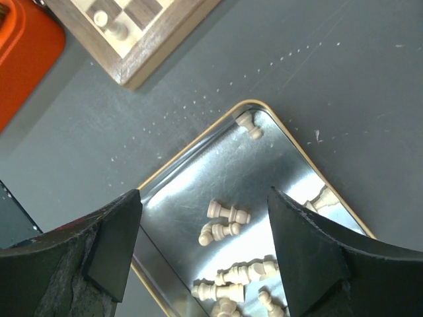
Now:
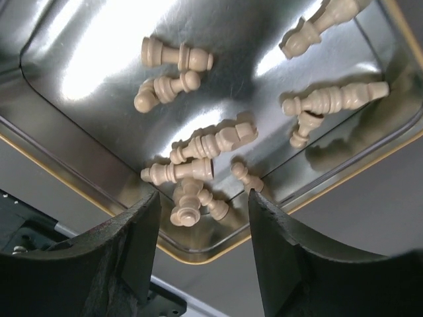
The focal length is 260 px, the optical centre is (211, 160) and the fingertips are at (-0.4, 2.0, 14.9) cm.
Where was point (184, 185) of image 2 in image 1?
[222, 304]
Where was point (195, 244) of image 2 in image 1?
out of view
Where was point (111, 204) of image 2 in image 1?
[169, 309]
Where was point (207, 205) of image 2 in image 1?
out of view
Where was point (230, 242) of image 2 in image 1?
out of view
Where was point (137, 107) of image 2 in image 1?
[200, 242]
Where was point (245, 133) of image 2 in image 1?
[269, 269]
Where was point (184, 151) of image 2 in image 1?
[225, 276]
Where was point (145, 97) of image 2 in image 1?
[205, 236]
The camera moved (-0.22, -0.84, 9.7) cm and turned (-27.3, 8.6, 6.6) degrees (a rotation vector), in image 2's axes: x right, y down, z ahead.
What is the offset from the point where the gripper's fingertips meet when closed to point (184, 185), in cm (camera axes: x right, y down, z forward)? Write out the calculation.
Same point in image 1: (222, 304)
Lens distortion: small, but the shift is too small to rely on once the turn is undone
Estimated depth: about 20.1 cm
Right of the camera = (x - centre x) * depth / focal length = (184 - 211) * 20.1 / 260 = -2.1 cm
Down from the camera = (y - centre y) * depth / focal length = (185 - 160) * 20.1 / 260 = 1.9 cm
From the fingertips = (right, down, depth) - fingertips = (-2.1, 1.9, 20.1) - (-0.4, 2.0, 14.9) = (-1.7, -0.1, 5.2) cm
Between the fingers? no
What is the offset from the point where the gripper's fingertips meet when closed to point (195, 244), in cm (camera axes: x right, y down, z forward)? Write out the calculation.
Same point in image 1: out of view, so can't triangulate
Estimated depth: about 19.8 cm
Right of the camera = (x - centre x) * depth / focal length = (195 - 211) * 19.8 / 260 = -1.2 cm
Down from the camera = (y - centre y) * depth / focal length = (244 - 160) * 19.8 / 260 = 6.4 cm
From the fingertips = (right, down, depth) - fingertips = (-1.2, 6.4, 19.8) - (-0.4, 2.0, 14.9) = (-0.8, 4.4, 4.9) cm
Between the fingers? no
